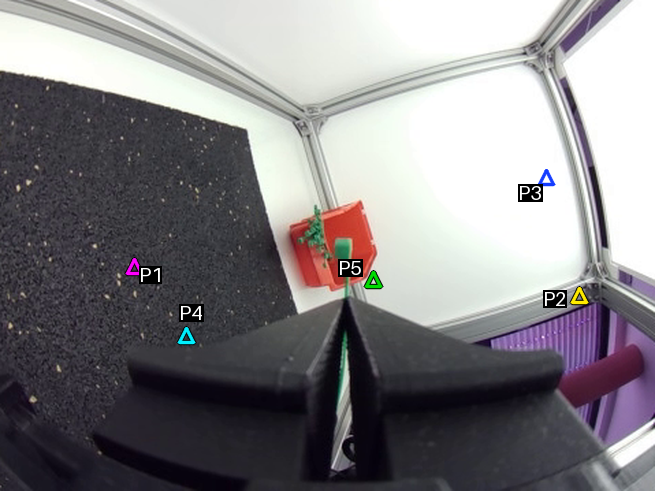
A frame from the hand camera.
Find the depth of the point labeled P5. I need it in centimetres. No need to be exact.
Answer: Relative to the camera, the point labeled P5 sits at a depth of 91 cm.
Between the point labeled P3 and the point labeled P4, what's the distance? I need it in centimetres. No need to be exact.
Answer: The estimated distance from the point labeled P4 to the point labeled P3 is 92 cm.
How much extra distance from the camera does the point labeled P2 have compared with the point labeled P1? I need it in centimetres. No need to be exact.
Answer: Compared with the point labeled P1, the point labeled P2 is farther from the lens by 45 cm.
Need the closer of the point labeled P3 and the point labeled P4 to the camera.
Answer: Of the two, the point labeled P3 and the point labeled P4, the one nearest the camera is the point labeled P4.
